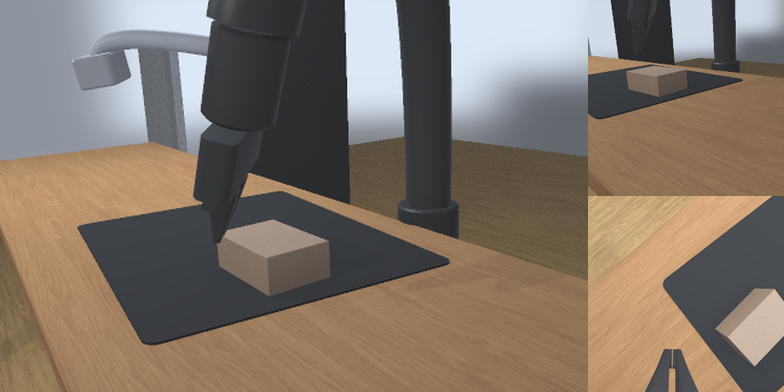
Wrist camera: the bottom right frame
Do we move right or left to line up with the box? right
how far forward along the gripper's axis is the box relative to the finger tips
Measure in m. A rough figure will do. 0.08
